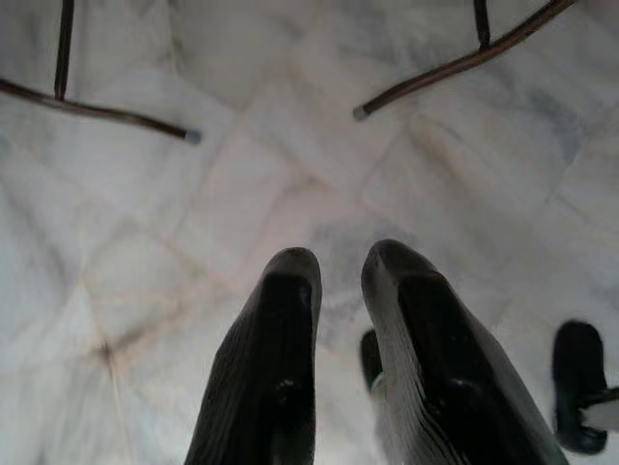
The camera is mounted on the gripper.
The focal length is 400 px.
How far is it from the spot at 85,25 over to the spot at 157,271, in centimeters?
Roughly 61.3 centimeters.
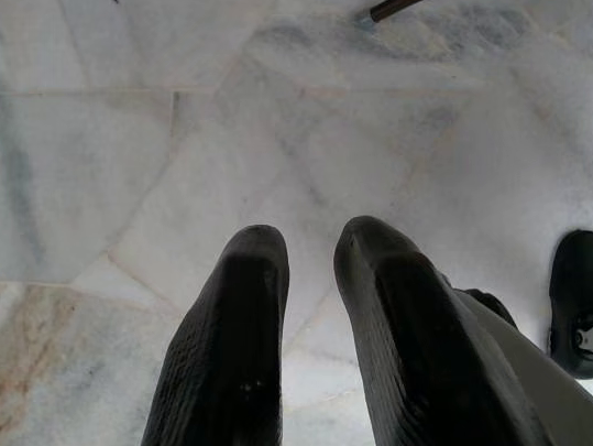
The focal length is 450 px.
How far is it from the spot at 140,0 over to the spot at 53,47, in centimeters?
Roughly 17.9 centimeters.
